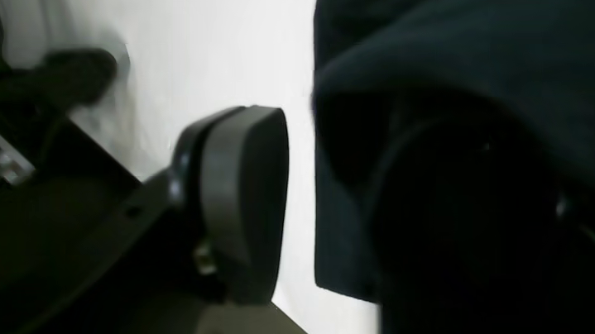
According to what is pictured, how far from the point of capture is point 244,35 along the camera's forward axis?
0.276m

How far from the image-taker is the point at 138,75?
397mm

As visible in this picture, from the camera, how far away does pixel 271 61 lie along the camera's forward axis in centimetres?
26.0

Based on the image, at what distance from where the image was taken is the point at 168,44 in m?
0.350

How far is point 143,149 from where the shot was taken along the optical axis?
0.419 meters

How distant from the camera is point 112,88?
43.3cm

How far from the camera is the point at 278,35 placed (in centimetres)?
25.1

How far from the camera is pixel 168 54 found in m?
0.353

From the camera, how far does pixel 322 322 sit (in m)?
0.272
